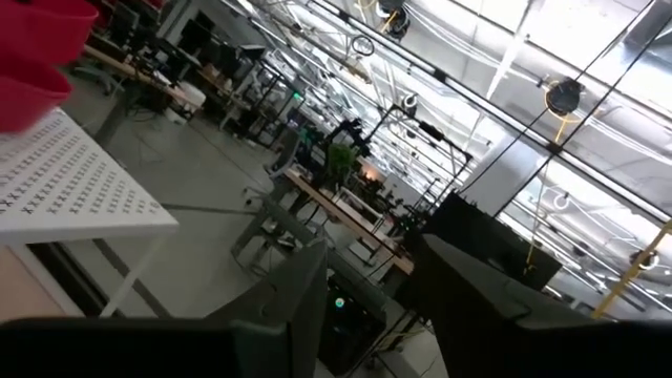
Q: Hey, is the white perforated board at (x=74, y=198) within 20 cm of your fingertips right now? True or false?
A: false
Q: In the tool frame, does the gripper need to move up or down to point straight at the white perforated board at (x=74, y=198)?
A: down
